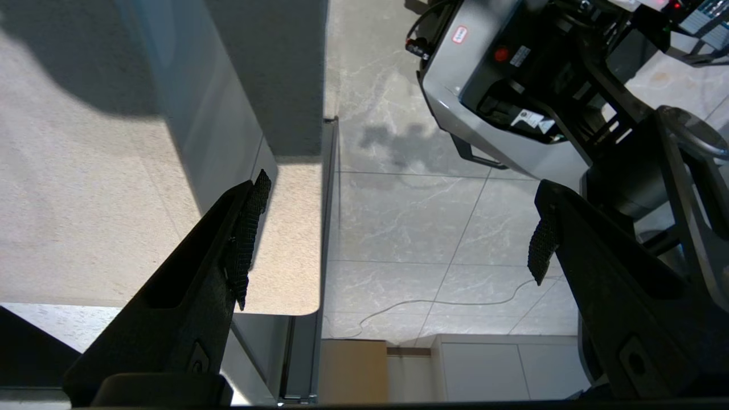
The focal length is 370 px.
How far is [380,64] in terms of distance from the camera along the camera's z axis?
96.6cm

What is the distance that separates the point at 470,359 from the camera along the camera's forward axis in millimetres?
2303

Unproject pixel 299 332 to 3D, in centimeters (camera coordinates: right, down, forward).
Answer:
(-13.3, 25.1, 71.1)

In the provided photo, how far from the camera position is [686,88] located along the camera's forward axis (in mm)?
1001

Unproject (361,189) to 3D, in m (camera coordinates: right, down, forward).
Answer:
(-0.022, -0.053, 1.361)

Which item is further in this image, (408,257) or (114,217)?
(408,257)

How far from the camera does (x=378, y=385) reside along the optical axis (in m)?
2.340

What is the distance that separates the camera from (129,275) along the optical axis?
0.173 m

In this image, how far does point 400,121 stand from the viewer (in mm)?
1110

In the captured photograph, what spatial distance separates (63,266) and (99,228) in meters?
0.046

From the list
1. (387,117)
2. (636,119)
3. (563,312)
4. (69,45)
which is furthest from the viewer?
(563,312)

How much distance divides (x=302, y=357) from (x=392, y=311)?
155.5cm

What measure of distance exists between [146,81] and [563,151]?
0.951 m

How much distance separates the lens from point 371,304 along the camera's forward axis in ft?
6.933

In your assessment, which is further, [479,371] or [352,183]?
[479,371]

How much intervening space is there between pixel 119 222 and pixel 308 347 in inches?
24.28

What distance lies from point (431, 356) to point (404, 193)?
1589 mm

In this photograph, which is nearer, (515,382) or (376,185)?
(376,185)

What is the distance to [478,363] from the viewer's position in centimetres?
228.6

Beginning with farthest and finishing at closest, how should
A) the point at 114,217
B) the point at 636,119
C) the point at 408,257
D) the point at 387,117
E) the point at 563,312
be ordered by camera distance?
the point at 563,312 → the point at 408,257 → the point at 387,117 → the point at 636,119 → the point at 114,217

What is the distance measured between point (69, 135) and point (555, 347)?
2769mm

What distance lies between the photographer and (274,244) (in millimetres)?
164

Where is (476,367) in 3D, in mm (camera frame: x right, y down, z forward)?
(686, 1026, 2273)
